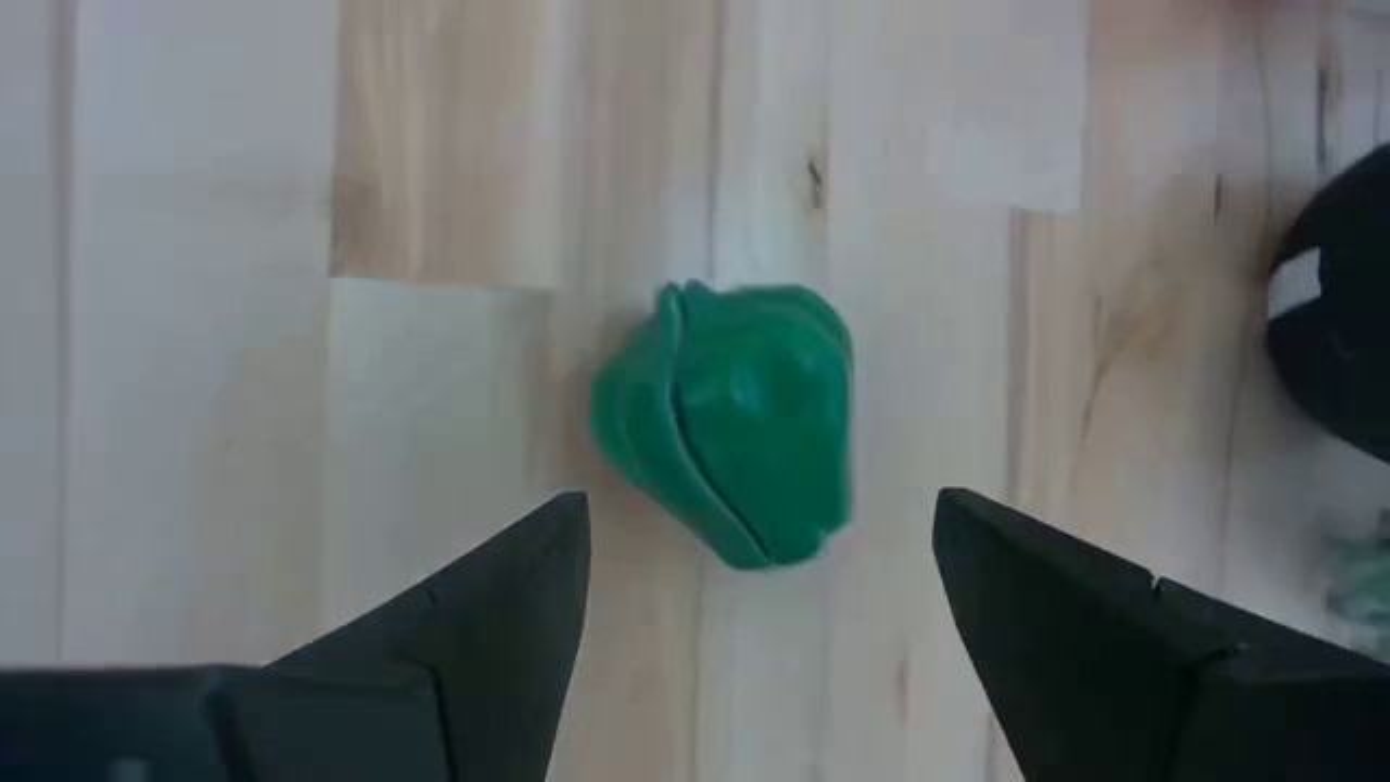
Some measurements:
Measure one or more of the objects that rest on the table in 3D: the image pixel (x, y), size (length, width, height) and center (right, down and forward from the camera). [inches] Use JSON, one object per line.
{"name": "green plastic object", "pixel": [730, 411], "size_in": [2.0, 1.7, 1.7], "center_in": [0.1, 0.3, 5.4]}

